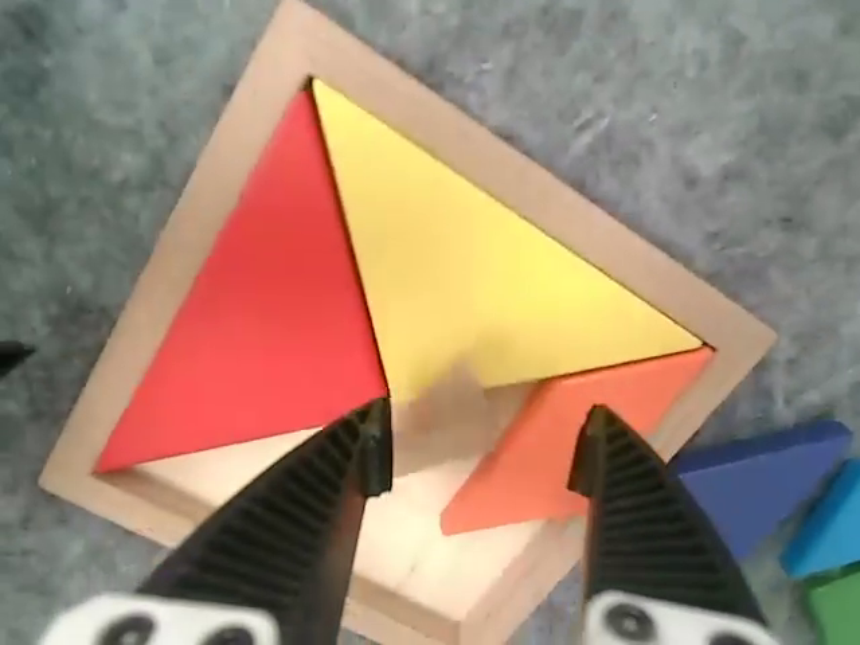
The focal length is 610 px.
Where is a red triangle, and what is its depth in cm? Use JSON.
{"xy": [243, 337], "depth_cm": 13.3}
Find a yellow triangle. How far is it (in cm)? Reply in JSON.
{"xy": [470, 269], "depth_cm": 12.8}
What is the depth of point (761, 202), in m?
0.136
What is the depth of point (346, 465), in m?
0.103
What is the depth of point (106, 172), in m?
0.129
